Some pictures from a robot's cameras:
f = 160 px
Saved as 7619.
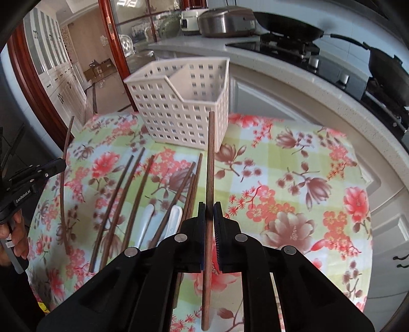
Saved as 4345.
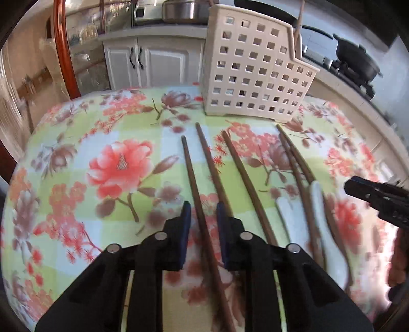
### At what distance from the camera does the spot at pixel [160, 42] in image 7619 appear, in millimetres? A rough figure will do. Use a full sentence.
From where the picture was taken, the spot at pixel [160, 42] in image 7619 is about 802 millimeters away.

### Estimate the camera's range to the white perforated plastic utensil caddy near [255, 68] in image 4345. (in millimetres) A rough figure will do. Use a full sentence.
Along the camera's viewing axis, the white perforated plastic utensil caddy near [255, 68] in image 4345 is 148 millimeters out.

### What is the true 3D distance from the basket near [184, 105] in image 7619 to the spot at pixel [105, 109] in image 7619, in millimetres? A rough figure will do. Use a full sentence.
In the real scene, the basket near [184, 105] in image 7619 and the spot at pixel [105, 109] in image 7619 are separated by 2509 millimeters, point to point.

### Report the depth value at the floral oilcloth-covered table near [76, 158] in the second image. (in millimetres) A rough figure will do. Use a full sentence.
Relative to the camera, the floral oilcloth-covered table near [76, 158] in the second image sits at a depth of 146 millimeters.

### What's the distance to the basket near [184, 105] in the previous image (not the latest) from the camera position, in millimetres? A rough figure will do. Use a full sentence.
Along the camera's viewing axis, the basket near [184, 105] in the previous image (not the latest) is 209 millimeters out.

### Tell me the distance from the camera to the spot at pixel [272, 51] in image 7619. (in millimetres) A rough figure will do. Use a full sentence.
The camera is separated from the spot at pixel [272, 51] in image 7619 by 414 millimeters.

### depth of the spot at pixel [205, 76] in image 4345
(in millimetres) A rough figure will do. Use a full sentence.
Along the camera's viewing axis, the spot at pixel [205, 76] in image 4345 is 183 millimeters out.

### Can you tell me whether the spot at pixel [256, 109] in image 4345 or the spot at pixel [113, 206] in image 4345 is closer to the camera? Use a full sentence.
Of the spot at pixel [256, 109] in image 4345 and the spot at pixel [113, 206] in image 4345, the camera is closer to the spot at pixel [113, 206] in image 4345.

